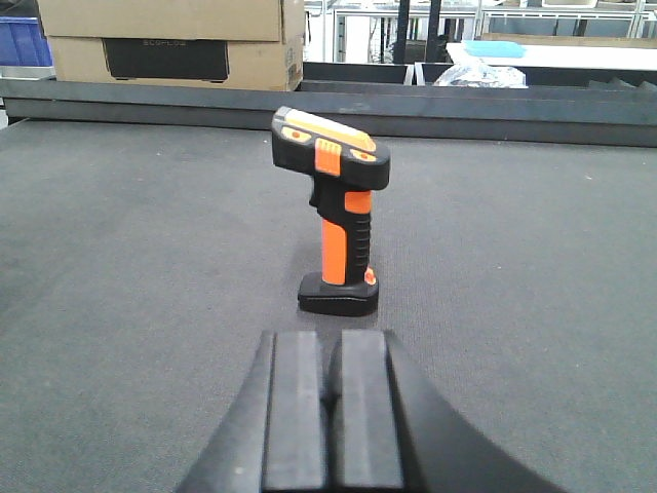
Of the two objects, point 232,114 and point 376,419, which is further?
point 232,114

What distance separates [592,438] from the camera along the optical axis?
359mm

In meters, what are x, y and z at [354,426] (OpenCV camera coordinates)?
(0.004, 0.032, 0.083)

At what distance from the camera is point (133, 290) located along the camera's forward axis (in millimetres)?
517

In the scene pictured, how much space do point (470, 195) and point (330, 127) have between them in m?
0.376

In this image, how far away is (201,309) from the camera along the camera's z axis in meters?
0.489

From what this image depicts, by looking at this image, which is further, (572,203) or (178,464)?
(572,203)

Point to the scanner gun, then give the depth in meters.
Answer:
(338, 211), 0.444 meters

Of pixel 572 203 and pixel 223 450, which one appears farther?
pixel 572 203

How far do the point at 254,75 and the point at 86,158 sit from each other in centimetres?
34.9

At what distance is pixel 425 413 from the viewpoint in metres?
0.084

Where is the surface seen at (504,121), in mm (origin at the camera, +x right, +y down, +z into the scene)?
(323, -201, 942)

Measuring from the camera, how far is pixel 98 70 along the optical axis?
102.4 centimetres

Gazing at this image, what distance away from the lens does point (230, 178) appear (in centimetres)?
78.8

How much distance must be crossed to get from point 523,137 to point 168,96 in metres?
0.685

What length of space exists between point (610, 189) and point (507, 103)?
258 mm

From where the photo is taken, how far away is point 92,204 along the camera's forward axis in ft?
2.286

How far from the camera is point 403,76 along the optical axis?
1.803 m
